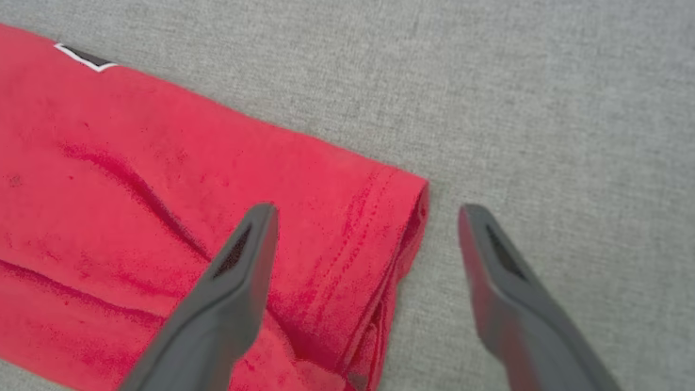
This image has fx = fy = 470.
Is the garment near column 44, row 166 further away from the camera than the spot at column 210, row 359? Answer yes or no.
Yes.
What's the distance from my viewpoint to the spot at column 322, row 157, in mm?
~176 millimetres.
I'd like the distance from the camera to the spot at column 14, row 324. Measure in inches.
~7.5 inches.
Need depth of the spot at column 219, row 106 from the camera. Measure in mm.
~192 millimetres.
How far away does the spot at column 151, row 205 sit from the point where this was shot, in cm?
~18.8 centimetres.
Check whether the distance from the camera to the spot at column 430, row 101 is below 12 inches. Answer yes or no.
Yes.
